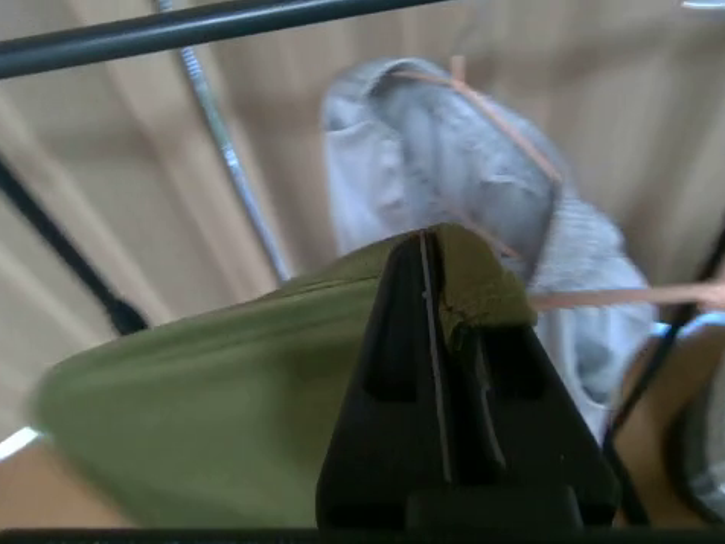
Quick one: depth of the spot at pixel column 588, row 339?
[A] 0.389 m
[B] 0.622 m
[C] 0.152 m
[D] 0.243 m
[A] 0.389 m

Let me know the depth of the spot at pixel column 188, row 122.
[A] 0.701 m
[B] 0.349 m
[A] 0.701 m

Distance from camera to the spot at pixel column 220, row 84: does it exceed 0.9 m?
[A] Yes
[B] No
[B] No

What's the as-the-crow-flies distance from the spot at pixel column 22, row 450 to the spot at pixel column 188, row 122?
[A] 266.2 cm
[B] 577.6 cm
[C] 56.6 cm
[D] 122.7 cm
[D] 122.7 cm

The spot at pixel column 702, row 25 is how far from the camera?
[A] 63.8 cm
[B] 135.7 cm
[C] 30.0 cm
[A] 63.8 cm

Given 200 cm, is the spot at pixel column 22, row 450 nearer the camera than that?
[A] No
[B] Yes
[B] Yes

